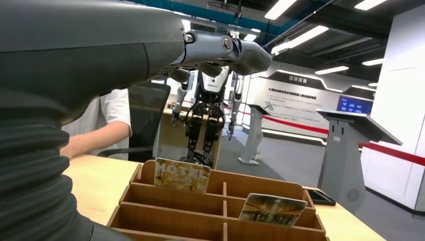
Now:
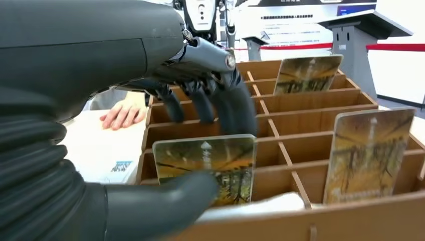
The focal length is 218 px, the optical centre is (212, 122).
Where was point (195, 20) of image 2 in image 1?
[206, 81]
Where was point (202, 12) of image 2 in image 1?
[214, 76]
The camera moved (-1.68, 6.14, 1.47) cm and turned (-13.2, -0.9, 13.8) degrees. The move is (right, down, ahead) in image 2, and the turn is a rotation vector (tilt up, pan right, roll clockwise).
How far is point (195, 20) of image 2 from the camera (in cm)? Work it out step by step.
In image 1: (206, 81)
Lens distortion: small
Without the rotation = (206, 81) rotated by (13.2, 0.9, -13.8) degrees = (192, 29)
Disparity in y = 29 - 20 = 9 px, too small to triangulate
Depth ≈ 179.1 cm
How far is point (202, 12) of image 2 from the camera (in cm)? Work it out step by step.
In image 1: (214, 76)
Lens distortion: small
Without the rotation = (214, 76) rotated by (13.2, 0.9, -13.8) degrees = (199, 21)
Disparity in y = 21 - 12 = 9 px, too small to triangulate
Depth ≈ 178.5 cm
